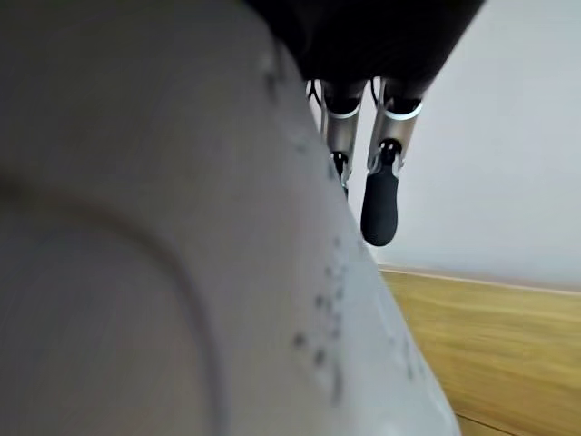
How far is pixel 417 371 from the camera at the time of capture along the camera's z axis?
9.0 centimetres

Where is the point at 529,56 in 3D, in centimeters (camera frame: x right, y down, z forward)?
(10.9, -7.7, 12.0)

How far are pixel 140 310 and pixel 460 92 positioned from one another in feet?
0.556

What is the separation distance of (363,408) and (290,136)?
5.1 centimetres

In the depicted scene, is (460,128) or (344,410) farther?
(460,128)

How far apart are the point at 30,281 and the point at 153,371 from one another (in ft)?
0.055

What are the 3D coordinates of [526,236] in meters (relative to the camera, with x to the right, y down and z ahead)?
(0.118, 0.002, 0.134)

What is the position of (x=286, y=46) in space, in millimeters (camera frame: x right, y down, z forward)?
(2, -32, 48)

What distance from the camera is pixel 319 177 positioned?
0.185 ft

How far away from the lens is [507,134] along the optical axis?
0.430 feet

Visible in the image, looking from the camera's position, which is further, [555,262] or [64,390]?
[555,262]

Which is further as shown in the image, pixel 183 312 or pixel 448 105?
pixel 448 105

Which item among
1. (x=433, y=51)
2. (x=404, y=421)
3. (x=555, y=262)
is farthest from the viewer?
(x=555, y=262)

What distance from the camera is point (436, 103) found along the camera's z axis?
0.482 ft

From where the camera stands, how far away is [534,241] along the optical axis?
13.2 cm

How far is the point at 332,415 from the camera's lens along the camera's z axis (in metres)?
0.053

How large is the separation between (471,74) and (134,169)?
16.5 centimetres

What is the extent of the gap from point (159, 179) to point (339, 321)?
0.118 feet

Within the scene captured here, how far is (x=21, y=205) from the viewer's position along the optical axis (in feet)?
0.101

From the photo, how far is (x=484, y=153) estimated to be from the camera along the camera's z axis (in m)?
0.138

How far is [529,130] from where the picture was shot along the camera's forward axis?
0.125m

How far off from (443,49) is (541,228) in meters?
0.122

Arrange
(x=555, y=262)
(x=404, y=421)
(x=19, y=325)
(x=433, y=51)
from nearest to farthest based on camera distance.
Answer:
1. (x=19, y=325)
2. (x=433, y=51)
3. (x=404, y=421)
4. (x=555, y=262)
